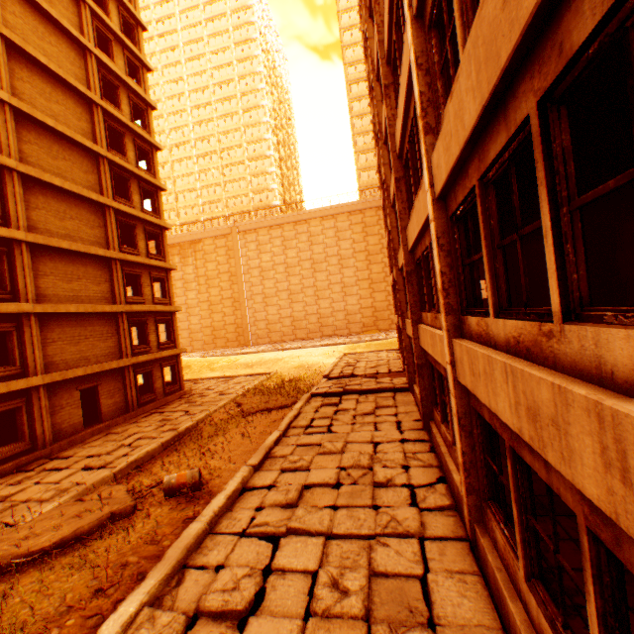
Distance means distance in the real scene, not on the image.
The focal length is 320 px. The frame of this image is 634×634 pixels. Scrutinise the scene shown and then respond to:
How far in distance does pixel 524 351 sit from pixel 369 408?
10.5m

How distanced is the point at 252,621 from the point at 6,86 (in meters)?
21.0

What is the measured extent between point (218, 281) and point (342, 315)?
20041 millimetres

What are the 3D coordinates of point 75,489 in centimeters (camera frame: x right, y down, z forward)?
(-736, 527, 967)

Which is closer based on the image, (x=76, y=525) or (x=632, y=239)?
(x=76, y=525)

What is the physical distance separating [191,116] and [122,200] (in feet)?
169

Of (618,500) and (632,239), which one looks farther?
(632,239)

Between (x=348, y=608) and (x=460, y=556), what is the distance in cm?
202

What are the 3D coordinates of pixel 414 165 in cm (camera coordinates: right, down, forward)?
(258, -400, 839)

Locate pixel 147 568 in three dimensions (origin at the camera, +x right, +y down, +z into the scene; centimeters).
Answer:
(-299, 441, 557)

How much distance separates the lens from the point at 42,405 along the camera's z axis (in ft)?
44.6

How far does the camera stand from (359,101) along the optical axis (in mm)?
53719

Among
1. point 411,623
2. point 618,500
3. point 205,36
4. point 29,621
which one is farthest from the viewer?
point 205,36

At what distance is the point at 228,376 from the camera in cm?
2867

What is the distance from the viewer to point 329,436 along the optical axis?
10.6 meters

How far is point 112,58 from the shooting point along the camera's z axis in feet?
67.1

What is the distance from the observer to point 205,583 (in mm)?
5094

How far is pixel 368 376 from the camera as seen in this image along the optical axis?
19.0m

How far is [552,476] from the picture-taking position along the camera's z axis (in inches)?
104

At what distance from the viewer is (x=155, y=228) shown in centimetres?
2252

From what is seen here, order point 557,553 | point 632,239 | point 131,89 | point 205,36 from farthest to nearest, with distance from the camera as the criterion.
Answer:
1. point 205,36
2. point 131,89
3. point 632,239
4. point 557,553

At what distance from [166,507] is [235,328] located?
42373 millimetres

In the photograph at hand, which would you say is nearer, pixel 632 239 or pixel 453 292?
pixel 453 292
